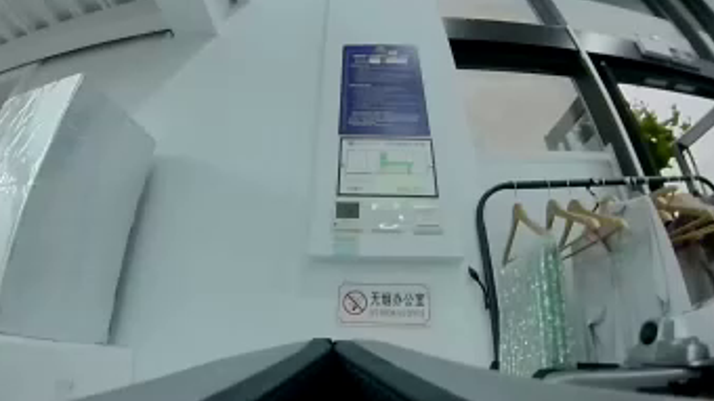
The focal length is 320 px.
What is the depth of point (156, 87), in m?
1.277
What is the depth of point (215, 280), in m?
0.881
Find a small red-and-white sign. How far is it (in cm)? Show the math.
Pixel: (381, 303)
Edges: (339, 304), (429, 304)
Size in the image = 429 − 339 = 90 px
Physical size ≈ 24.8 cm
Depth = focal length × physical size ÷ size in the image = 320 × 24.8 ÷ 90 = 88.2 cm
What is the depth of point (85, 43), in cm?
147.7
